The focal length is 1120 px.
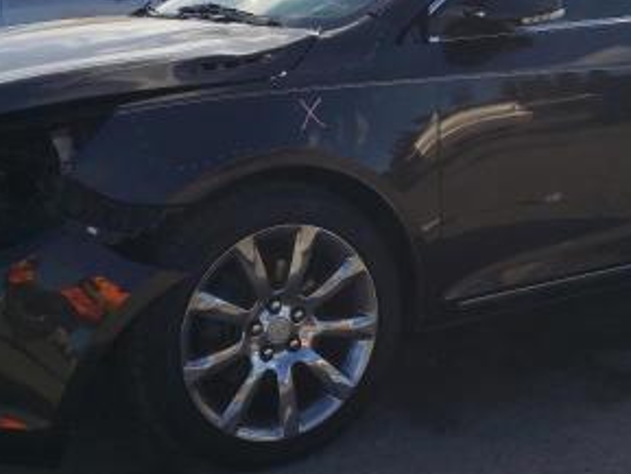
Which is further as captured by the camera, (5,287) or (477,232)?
(477,232)

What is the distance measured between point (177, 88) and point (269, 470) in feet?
3.71

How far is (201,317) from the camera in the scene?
3.10 metres

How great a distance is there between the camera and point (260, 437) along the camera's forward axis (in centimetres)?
324

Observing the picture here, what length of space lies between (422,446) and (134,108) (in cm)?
135

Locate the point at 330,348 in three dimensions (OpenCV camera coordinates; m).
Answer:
(0.05, 0.33, 3.40)

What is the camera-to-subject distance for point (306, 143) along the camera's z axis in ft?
10.3

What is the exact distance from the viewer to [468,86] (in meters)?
3.40

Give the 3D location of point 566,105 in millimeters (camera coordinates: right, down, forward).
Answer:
(810, -423, 3561)

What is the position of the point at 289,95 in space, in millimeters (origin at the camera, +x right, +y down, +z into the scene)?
(-73, -401, 3153)

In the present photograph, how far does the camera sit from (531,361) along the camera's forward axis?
4075 mm

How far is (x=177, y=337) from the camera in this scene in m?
3.03

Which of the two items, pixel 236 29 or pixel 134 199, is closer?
pixel 134 199

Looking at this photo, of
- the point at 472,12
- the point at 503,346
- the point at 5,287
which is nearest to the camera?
the point at 5,287

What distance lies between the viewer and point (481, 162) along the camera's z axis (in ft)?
11.3

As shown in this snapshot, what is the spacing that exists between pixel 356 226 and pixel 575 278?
2.94 feet

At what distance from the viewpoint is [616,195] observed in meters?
3.73

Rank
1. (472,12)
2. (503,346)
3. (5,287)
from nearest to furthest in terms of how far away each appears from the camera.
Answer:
(5,287)
(472,12)
(503,346)

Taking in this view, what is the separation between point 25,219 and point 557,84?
1.70 m

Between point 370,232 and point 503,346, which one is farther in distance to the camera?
point 503,346

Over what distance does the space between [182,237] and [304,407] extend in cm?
70

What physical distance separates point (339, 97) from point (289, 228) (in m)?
0.41

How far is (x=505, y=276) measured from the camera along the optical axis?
358cm
